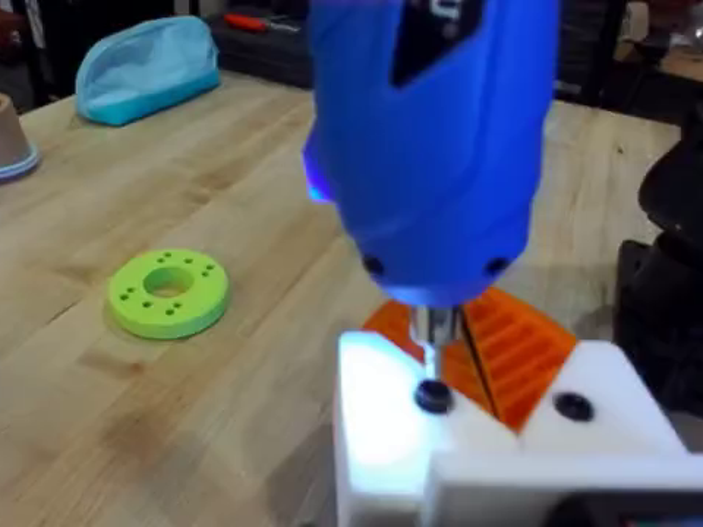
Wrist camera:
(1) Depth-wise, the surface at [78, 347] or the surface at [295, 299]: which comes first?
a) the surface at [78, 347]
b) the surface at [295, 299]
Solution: a
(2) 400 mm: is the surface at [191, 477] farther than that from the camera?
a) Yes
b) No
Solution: b
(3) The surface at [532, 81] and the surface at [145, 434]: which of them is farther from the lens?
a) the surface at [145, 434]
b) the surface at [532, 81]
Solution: a
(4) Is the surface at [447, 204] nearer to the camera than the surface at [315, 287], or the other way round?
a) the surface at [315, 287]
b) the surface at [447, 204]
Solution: b
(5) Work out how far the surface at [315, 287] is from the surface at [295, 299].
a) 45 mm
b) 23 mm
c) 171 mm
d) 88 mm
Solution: b
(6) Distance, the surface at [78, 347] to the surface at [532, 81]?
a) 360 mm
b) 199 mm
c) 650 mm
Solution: a
